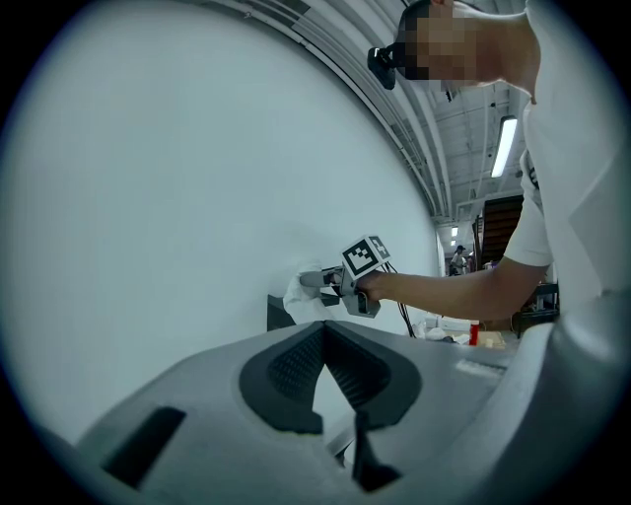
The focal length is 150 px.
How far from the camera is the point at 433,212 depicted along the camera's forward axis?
117.25 inches

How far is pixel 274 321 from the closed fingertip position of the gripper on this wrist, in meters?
0.289

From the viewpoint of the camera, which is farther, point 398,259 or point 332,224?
point 398,259

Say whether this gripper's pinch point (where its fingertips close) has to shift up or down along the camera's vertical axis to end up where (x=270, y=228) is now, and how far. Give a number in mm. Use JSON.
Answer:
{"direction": "up", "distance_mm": 114}

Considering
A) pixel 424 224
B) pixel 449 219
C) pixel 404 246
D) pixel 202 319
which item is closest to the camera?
pixel 202 319

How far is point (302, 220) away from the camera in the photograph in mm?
451

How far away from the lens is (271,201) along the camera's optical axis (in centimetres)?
38.3

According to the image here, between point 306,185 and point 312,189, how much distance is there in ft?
0.085

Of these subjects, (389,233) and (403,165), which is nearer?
(389,233)

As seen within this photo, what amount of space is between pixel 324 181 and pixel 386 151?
1180mm

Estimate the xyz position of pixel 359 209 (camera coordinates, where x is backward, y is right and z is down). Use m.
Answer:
(-0.698, 0.204, -0.205)

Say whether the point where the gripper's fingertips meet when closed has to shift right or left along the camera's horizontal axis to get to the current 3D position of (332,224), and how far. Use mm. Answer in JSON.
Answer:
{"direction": "right", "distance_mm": 49}

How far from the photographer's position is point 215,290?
0.895 ft

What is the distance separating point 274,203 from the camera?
1.274 feet

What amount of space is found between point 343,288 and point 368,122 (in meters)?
1.454

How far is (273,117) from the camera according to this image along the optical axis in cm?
39.5

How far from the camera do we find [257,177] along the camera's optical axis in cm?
35.7

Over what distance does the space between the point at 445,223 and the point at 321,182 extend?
5138 mm

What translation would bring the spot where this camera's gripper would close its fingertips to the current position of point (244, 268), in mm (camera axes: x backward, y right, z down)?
(-212, -178, -13)

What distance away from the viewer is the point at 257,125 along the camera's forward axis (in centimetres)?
35.5

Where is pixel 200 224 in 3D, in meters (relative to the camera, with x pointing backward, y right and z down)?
(-0.262, -0.244, -0.057)

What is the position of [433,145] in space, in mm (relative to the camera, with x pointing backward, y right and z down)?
(-1395, 1504, -1380)

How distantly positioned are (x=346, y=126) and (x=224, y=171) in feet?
2.656

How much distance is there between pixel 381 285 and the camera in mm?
279

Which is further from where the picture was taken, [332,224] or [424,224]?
[424,224]

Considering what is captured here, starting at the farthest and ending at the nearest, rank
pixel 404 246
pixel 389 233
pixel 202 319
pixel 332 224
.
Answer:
pixel 404 246 → pixel 389 233 → pixel 332 224 → pixel 202 319

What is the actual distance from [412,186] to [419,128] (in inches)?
35.88
